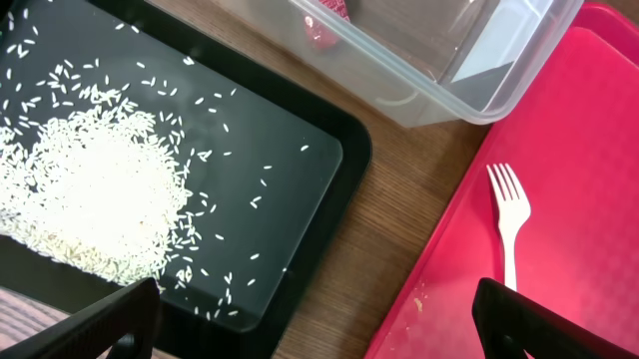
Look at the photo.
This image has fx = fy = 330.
How far left or right should I steer the arm to line up with the black tray at pixel [241, 337]? A rough figure will do.
left by 6 cm
Compute the up-down displacement of the black tray at pixel [241, 337] from the gripper's pointing axis in the tool frame. A rough figure will do.
down by 14 cm
How far do I need to slide sideways to line up with the red tray at pixel [566, 138]? A rough figure will do.
right by 22 cm
Along the approach direction, how far is the red tray at pixel [566, 138] past the fingertips? A rough figure will do.
20 cm
What's the along-axis gap between the gripper tips and the black tray at pixel [241, 337]? A rough figure will do.
9 cm
